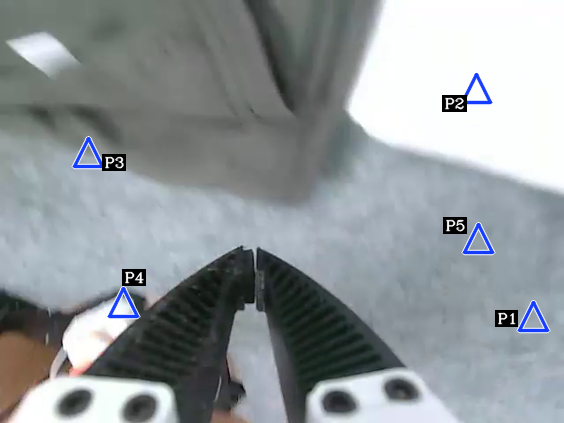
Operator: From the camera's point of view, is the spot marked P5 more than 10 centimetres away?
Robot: Yes
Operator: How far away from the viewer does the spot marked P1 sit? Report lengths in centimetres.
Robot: 22.5 centimetres
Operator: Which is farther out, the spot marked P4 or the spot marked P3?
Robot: The spot marked P4
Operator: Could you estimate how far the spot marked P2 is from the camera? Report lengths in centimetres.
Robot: 13.8 centimetres
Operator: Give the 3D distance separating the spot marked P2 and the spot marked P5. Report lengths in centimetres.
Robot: 9.0 centimetres
